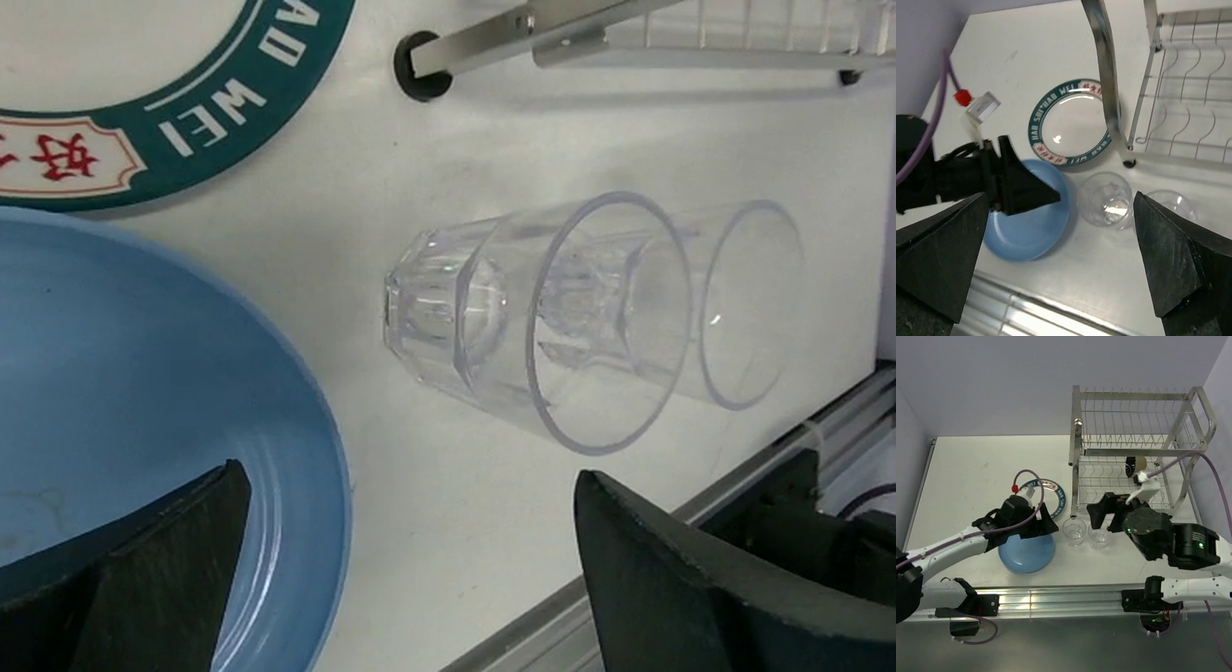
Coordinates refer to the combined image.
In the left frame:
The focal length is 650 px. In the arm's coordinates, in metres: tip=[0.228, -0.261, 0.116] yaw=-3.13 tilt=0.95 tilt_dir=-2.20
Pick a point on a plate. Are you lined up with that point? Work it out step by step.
Plate: at (73, 418)
Spot straight below the gripper: (244, 420)
Gap right in the picture ~ -0.049 m
Gap up in the picture ~ 0.005 m
Picture right, in the arm's axes = (cos(yaw), sin(yaw)) = (cos(-3.13), sin(-3.13)) = (-1.000, -0.012)
Picture up, in the arm's axes = (-sin(yaw), cos(yaw)) = (0.012, -1.000)
Move = gap right * picture right + gap up * picture up = -0.049 * (-1.000, -0.012) + 0.005 * (0.012, -1.000) = (0.049, -0.004) m
Target = tip + move = (0.228, -0.261) + (0.049, -0.004) = (0.277, -0.265) m
Distance to move = sqrt(0.049**2 + (-0.004)**2) = 0.049 m
Lined up (within 0.02 m)? 0.049 >= 0.02, so no
